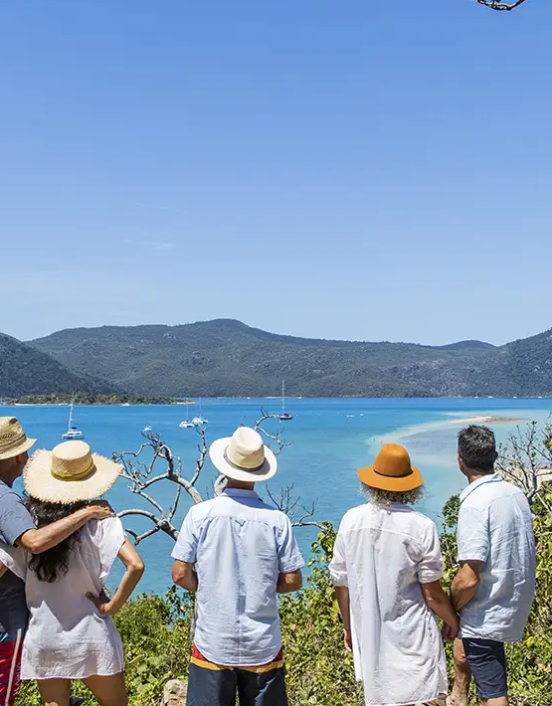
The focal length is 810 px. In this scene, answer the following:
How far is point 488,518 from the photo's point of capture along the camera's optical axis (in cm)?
357

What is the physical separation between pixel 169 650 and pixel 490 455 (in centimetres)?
733

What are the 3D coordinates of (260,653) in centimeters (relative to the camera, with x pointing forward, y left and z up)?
(350, 7, -132)

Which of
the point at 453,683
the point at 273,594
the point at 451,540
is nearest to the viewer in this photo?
the point at 273,594

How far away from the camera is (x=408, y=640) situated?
11.8 ft

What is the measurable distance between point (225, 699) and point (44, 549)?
3.39 ft

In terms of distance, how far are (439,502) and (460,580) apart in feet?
164

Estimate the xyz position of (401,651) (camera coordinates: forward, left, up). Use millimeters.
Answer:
(3583, -558, -1335)

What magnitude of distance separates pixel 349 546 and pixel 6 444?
165cm

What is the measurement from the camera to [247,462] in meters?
3.65

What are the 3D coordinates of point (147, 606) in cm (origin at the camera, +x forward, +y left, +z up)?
(1966, 316, -625)

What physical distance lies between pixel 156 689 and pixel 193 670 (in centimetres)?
318

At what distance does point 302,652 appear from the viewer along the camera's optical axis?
673cm

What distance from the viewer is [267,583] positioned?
3.54 m

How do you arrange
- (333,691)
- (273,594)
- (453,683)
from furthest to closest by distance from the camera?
1. (333,691)
2. (453,683)
3. (273,594)

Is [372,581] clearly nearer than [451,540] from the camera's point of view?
Yes

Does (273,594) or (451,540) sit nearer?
(273,594)

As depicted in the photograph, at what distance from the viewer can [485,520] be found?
11.7 feet

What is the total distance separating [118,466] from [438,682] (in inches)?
69.7

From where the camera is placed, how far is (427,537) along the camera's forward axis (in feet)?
11.8

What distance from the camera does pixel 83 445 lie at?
3.63 metres

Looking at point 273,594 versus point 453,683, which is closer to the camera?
point 273,594

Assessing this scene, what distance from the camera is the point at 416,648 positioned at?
3589 millimetres
